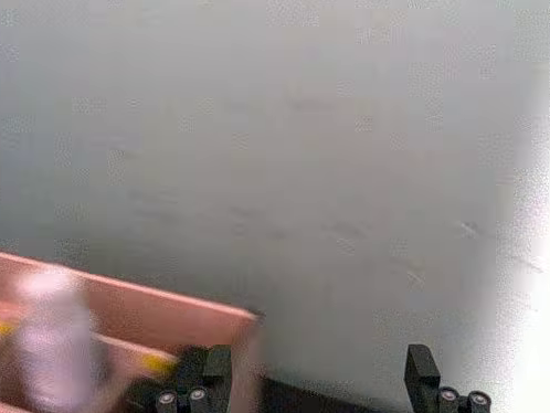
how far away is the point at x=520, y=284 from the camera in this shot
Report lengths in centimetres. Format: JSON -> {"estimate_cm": 34.4}
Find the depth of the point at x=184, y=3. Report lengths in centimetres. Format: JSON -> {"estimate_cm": 34.7}
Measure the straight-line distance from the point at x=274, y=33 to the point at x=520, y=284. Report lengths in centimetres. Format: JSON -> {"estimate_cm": 28.1}
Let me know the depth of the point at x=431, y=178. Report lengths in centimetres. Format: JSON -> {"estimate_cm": 33.5}
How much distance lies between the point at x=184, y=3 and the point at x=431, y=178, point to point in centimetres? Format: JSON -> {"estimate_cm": 23.6}
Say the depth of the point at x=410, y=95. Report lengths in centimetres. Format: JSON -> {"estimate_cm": 31.7}
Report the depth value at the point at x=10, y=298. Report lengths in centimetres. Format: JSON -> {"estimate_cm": 42.1}
